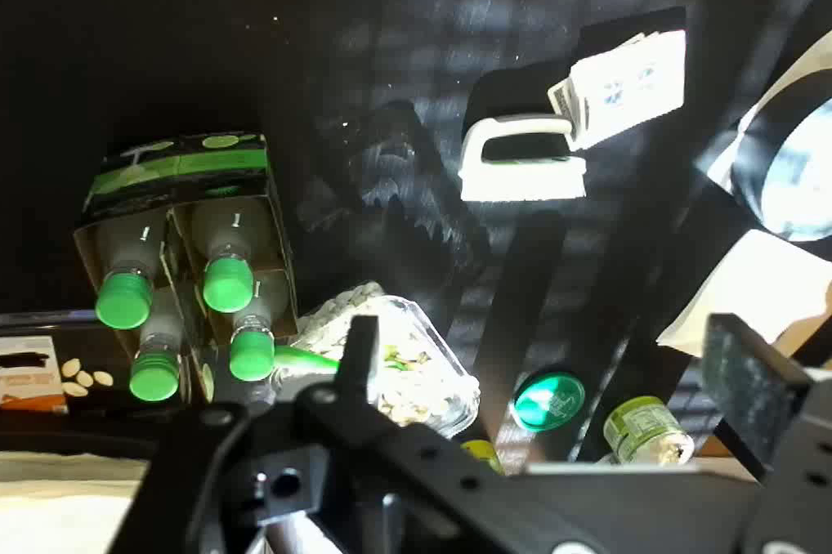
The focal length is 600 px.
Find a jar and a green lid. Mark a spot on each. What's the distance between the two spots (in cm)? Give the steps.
Jar: pixel (644, 431), depth ≈ 72.9 cm
Green lid: pixel (550, 400), depth ≈ 70.3 cm
Difference in the image plane ≈ 12.7 cm
Depth difference = 72.9 - 70.3 = 2.6 cm
Total distance = √(difference in the image plane² + depth difference²) = √(12.7² + 2.6²) = 13.0 cm
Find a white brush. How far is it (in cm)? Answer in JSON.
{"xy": [522, 181], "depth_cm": 51.3}
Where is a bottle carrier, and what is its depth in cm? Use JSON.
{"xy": [178, 173], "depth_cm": 40.1}
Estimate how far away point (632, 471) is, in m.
0.097
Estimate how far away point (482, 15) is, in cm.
44.5
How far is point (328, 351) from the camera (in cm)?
54.1
